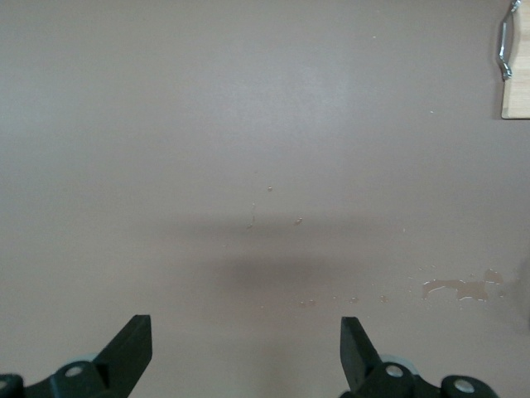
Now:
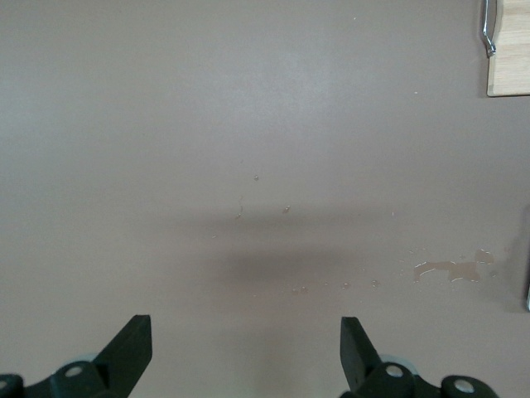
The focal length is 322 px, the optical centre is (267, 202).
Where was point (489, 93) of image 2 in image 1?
[504, 115]
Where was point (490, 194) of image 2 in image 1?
[501, 215]
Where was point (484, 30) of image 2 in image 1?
[500, 54]
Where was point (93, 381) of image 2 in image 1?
on the gripper
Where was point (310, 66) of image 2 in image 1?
[329, 81]
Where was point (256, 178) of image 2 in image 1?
[269, 189]
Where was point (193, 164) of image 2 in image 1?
[207, 172]
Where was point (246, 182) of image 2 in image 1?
[259, 193]
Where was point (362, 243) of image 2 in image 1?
[372, 258]
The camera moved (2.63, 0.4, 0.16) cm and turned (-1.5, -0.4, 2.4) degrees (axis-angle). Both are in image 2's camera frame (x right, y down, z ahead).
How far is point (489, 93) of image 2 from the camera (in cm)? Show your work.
Match in image 1: (504, 115)
Lens distortion: small
Corrected for the turn = (504, 115) rotated by (1.5, 0.4, -2.4) degrees = (505, 95)
Shift in x = 505 − 489 = 16 px
Pixels from centre = 505 − 267 = 238 px
Depth = (focal length × move right − pixels from centre × move ahead) / shift = (322 × 2.63 − 238 × 0.16) / 16 = (846.86 − 38.08) / 16 = 808.78 / 16 = 50.5 cm
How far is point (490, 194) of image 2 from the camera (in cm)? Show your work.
Match in image 1: (501, 215)
Lens distortion: small
Corrected for the turn = (501, 215) rotated by (1.5, 0.4, -2.4) degrees = (505, 197)
Shift in x = 505 − 490 = 15 px
Pixels from centre = 505 − 267 = 238 px
Depth = (focal length × move right − pixels from centre × move ahead) / shift = (322 × 2.63 − 238 × 0.16) / 15 = (846.86 − 38.08) / 15 = 808.78 / 15 = 53.9 cm
